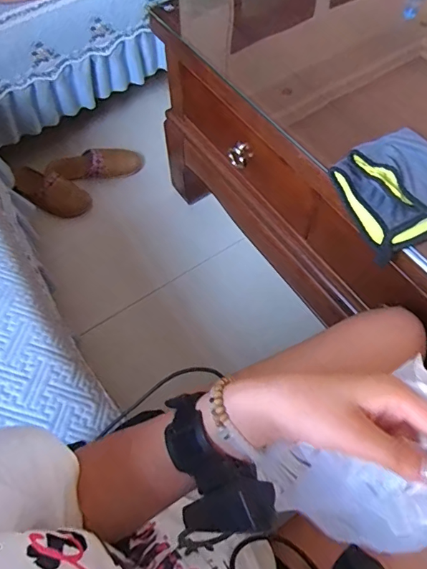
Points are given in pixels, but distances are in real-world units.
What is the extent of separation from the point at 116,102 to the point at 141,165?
21.6 cm

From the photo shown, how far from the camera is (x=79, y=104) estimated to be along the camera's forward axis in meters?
1.22

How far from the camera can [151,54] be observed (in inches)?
48.39

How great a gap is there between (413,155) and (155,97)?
1.00 meters

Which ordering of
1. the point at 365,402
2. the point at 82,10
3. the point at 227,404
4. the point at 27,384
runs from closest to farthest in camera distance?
the point at 365,402, the point at 227,404, the point at 27,384, the point at 82,10

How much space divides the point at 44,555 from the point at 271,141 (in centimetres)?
57.2

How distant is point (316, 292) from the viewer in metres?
0.84

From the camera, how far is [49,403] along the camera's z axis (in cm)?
60.7

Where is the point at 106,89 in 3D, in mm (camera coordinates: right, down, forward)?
(-310, -564, 1235)

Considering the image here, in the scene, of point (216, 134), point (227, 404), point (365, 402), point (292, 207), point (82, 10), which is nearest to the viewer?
point (365, 402)

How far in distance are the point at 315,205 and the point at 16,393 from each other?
0.52m

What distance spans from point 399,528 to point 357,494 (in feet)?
0.09

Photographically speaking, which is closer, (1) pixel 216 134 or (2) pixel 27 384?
(2) pixel 27 384

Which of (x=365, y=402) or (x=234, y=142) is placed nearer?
(x=365, y=402)

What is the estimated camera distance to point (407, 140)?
580 mm

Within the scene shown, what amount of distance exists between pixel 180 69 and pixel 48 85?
482mm

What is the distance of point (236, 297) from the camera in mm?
1213

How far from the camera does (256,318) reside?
4.022ft

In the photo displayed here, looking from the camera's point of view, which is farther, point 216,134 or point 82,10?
point 82,10

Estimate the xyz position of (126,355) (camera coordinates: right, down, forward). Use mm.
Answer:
(-235, 187, 1220)

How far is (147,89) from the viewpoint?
132.8 centimetres

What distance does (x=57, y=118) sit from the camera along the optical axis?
122.4 cm

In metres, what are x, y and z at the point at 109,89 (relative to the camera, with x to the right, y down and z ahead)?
(-0.302, -0.567, 1.243)
